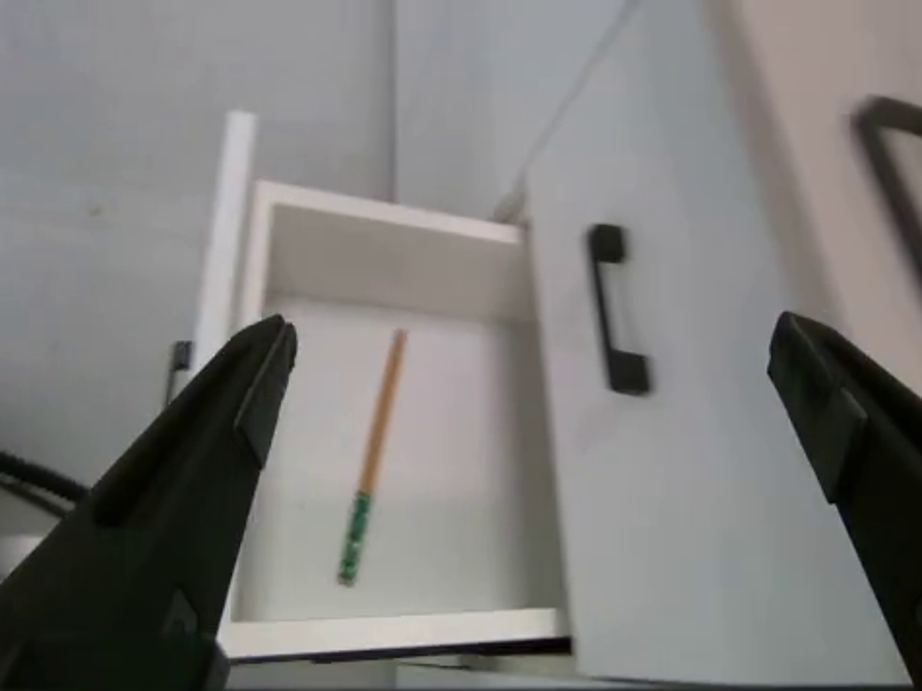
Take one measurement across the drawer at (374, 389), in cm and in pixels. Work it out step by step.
Real size ≈ 31.7 cm
Edges: (359, 200), (395, 649)
Apparent size = sqrt((395 - 359)^2 + (649 - 200)^2) = 450 px
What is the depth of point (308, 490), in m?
0.513
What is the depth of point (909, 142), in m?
0.237
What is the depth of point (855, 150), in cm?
23.0
